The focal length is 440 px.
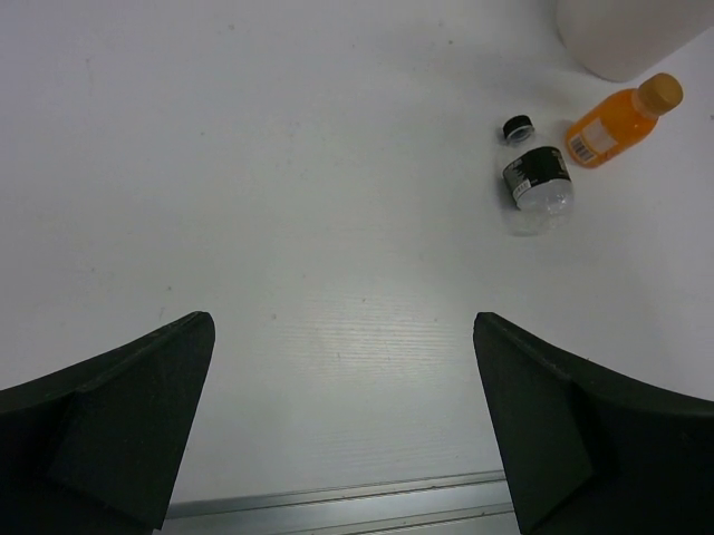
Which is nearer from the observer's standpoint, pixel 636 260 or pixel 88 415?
pixel 88 415

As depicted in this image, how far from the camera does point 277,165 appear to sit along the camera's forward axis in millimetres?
420

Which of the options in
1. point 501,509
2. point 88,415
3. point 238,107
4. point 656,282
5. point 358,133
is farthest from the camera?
point 656,282

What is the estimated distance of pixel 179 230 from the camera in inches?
14.93

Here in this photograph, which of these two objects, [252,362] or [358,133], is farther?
[358,133]

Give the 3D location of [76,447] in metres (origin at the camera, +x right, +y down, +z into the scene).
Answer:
(-0.052, 0.032, 0.079)

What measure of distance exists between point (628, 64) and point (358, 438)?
56.7 cm

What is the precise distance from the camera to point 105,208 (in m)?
0.37

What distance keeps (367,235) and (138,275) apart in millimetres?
206

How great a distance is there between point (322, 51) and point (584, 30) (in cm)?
34.4

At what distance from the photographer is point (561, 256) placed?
48.7 centimetres

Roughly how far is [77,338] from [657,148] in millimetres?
700

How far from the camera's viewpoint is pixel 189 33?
0.43m

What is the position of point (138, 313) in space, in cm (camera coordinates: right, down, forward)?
(-18.0, 3.3, 35.4)

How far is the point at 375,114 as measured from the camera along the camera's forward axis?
466 millimetres

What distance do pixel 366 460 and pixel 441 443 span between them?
2.84 inches

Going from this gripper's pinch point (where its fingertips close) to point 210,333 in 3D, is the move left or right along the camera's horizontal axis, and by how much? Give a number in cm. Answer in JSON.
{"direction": "left", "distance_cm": 4.6}

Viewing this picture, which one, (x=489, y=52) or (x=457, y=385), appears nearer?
(x=457, y=385)

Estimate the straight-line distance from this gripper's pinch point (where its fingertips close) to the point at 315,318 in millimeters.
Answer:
247

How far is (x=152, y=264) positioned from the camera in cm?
36.6

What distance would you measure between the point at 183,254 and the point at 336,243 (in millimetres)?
137

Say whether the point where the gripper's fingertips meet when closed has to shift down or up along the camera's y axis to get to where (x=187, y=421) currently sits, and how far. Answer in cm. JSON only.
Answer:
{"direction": "down", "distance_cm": 2.8}

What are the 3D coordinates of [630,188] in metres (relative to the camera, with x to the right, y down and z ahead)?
(0.342, -0.107, 0.545)

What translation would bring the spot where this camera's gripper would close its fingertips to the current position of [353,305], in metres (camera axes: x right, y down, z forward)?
(-0.001, 0.014, 0.256)

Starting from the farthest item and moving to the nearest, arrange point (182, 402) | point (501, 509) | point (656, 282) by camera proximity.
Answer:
point (656, 282) → point (501, 509) → point (182, 402)

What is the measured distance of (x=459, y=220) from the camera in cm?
46.2

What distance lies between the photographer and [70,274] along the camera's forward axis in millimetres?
347
